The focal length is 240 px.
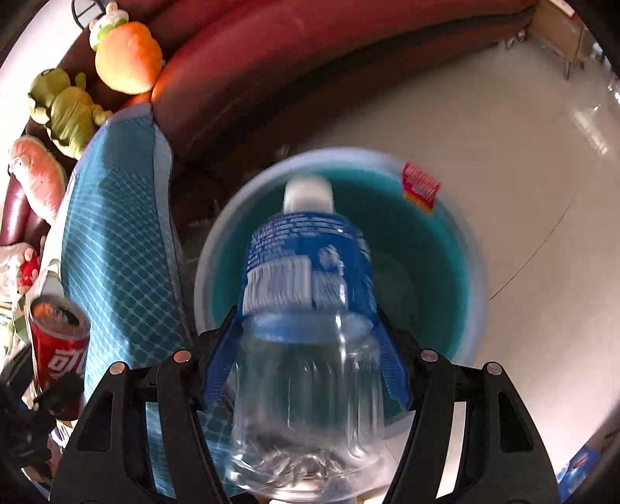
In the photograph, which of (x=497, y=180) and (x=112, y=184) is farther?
(x=497, y=180)

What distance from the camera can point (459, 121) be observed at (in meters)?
0.57

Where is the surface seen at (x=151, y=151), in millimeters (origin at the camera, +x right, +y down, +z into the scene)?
(-285, -180, 346)

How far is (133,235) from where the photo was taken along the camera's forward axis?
204 mm

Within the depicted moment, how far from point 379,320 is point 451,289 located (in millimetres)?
110

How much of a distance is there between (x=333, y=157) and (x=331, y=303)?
13.7 centimetres

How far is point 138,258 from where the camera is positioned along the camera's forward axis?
0.19 m

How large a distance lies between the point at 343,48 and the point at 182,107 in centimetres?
36.8

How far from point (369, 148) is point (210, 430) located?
2.365ft

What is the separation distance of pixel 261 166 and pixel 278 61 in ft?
1.05

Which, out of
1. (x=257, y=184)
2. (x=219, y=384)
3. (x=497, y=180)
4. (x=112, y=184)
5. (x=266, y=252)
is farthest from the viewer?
(x=497, y=180)

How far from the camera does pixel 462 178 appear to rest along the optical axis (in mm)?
538

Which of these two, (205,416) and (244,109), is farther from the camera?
(244,109)

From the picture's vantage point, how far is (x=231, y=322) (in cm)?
9.2

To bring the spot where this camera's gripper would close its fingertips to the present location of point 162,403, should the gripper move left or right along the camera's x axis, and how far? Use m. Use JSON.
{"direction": "left", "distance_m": 0.041}

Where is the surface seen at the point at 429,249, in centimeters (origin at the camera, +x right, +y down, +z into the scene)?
(10.8, 0.0, 18.9)

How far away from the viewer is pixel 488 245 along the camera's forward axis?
0.48m

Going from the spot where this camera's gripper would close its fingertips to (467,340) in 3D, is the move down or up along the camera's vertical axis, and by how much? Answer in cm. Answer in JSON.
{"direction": "down", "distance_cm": 2.4}

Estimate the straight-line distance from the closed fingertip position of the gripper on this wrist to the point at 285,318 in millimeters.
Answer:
48

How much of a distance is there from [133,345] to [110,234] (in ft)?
0.41

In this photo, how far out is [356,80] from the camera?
49.8cm

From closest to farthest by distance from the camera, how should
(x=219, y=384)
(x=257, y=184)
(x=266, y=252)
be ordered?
(x=219, y=384)
(x=266, y=252)
(x=257, y=184)

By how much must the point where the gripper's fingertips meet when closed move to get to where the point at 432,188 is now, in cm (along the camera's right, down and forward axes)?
(8.9, -8.0, 2.0)

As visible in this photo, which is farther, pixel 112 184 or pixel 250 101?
pixel 250 101

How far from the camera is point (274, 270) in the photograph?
0.09m

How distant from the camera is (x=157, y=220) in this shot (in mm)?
247

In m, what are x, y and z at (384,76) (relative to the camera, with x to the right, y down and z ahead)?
(0.218, -0.482, 0.513)
